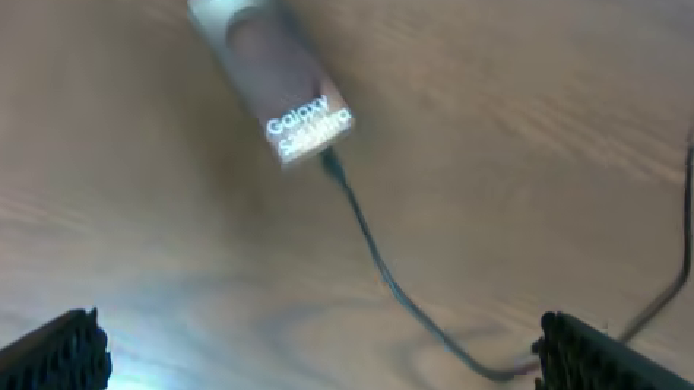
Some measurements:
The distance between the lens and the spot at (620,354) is 81 millimeters.
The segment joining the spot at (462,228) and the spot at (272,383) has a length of 207 millimeters.
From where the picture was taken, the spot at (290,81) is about 393 millimeters away.
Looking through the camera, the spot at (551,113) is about 479 millimeters away.
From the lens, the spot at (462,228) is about 431 millimeters away.
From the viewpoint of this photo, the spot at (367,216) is 405 millimeters away.
